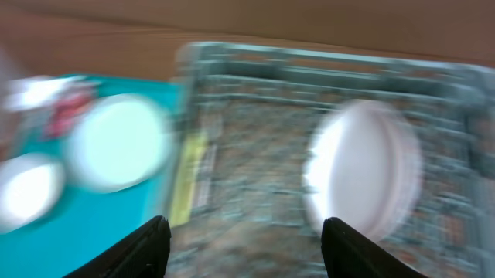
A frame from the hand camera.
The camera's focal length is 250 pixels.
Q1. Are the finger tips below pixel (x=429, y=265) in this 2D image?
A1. No

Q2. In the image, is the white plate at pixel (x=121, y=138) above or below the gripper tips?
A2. Above

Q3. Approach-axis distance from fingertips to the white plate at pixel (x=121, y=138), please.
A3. Roughly 359 mm

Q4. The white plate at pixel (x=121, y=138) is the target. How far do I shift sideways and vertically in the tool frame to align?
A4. Left by 239 mm, down by 128 mm

